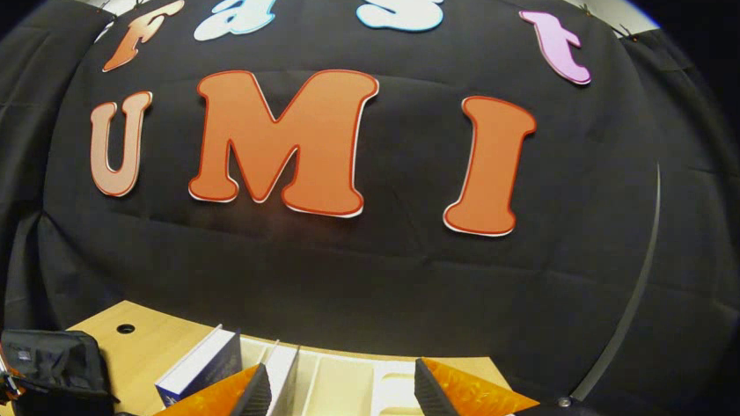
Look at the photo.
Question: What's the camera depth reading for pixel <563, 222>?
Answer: 0.525 meters or so.

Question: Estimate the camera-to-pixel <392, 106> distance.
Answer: Around 0.485 meters.

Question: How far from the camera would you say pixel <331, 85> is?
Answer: Somewhere near 0.475 meters.

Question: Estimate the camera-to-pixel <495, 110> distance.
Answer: Close to 0.484 meters.

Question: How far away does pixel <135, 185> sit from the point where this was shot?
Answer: Depth: 0.513 meters.

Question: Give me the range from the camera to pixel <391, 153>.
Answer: Around 0.500 meters.

